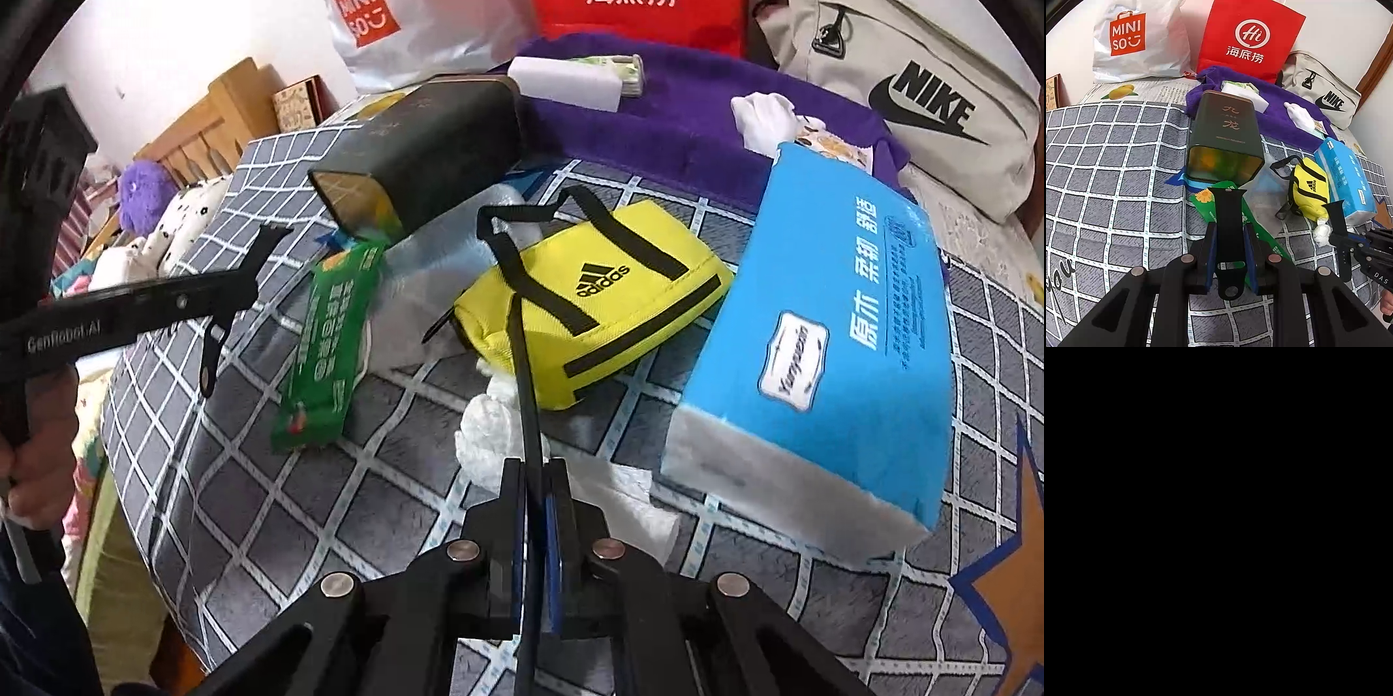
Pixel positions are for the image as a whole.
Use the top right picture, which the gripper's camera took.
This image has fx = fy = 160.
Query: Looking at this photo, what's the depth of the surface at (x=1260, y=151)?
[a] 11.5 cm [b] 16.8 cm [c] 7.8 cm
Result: [b]
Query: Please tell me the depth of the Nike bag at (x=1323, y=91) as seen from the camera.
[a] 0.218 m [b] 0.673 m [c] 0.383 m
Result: [c]
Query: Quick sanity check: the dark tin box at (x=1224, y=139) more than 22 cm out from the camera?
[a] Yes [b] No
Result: [b]
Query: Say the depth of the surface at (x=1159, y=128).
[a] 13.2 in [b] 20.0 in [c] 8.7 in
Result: [c]
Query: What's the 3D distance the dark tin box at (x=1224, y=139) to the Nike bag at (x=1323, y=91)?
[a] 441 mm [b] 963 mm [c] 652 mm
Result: [a]
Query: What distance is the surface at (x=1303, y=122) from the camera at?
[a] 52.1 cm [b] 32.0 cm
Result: [b]
